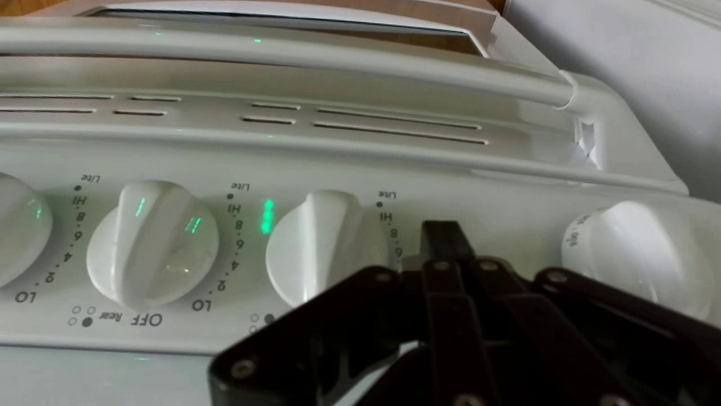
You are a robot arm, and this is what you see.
Prompt: what is distance between the burner knob @ (330, 242) and the oven door handle @ (292, 62)
Answer in a sentence.
Response: The distance from the burner knob @ (330, 242) to the oven door handle @ (292, 62) is 115 millimetres.

Prompt: Depth estimate for the burner knob @ (330, 242), please. Answer in a sentence.
Response: The burner knob @ (330, 242) is at a depth of 153 millimetres.

Prompt: Does the camera see the surface at (165, 50) at a greater distance than the surface at (18, 334)? Return a boolean.
Response: true

Prompt: Camera-to-surface at (424, 146) range? Answer in a sentence.
Response: The camera depth at the surface at (424, 146) is 240 millimetres.

Prompt: what is distance of the oven door handle @ (292, 62) to the camera
Answer in a sentence.
Response: From the viewpoint of this photo, the oven door handle @ (292, 62) is 221 millimetres away.

